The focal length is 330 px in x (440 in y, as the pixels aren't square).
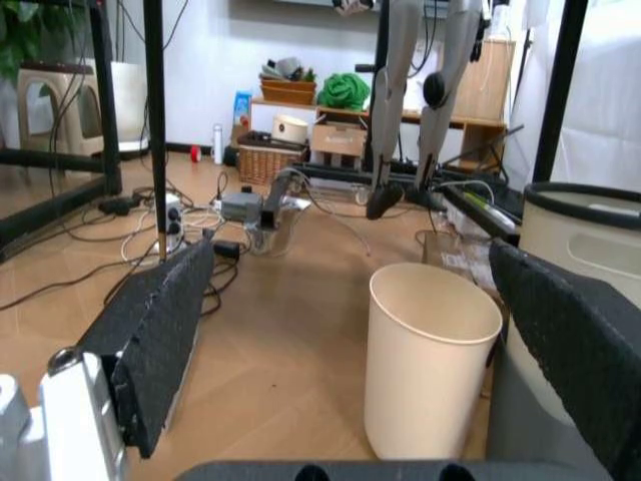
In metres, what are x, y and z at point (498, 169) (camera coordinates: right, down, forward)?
(1.241, -0.374, 2.253)

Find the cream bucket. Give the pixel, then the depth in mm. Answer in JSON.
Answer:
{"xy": [426, 356], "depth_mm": 492}

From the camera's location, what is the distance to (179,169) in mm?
2266

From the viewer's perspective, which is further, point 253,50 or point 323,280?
point 253,50

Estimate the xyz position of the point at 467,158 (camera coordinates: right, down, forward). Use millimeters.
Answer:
(1068, -450, 2350)

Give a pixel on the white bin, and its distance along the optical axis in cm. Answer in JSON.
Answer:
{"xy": [576, 234], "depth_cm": 37.4}

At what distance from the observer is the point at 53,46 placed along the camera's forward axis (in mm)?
2329

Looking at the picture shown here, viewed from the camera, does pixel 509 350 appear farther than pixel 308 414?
No

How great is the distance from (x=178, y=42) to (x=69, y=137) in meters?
1.029

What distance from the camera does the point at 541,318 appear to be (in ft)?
0.309

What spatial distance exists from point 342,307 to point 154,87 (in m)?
0.751

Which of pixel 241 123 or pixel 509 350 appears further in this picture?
pixel 241 123

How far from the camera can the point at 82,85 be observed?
191.9 cm

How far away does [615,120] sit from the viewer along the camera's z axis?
4.613ft

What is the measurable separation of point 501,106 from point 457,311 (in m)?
2.031

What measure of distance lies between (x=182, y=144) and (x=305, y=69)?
43.68 inches

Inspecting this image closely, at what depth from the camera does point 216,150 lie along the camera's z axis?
245.1 centimetres

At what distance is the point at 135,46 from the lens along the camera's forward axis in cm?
246.6

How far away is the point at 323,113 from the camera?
2268 mm
